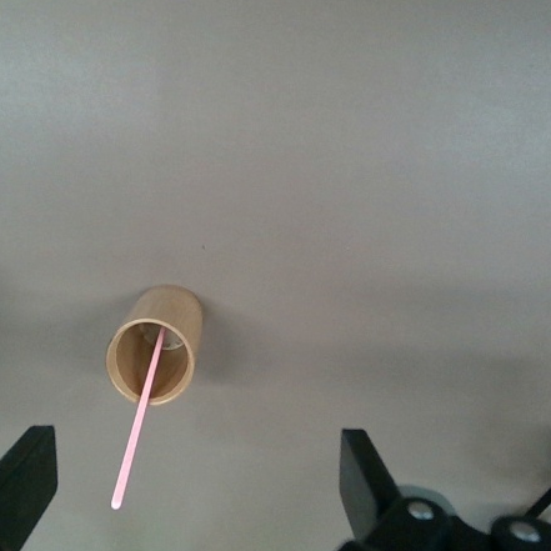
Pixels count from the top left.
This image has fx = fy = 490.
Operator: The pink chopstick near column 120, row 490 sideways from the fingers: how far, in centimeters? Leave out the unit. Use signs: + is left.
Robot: 7.5
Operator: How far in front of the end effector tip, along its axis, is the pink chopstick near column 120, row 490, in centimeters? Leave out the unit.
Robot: 19.0
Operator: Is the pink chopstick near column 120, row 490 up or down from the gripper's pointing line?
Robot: down
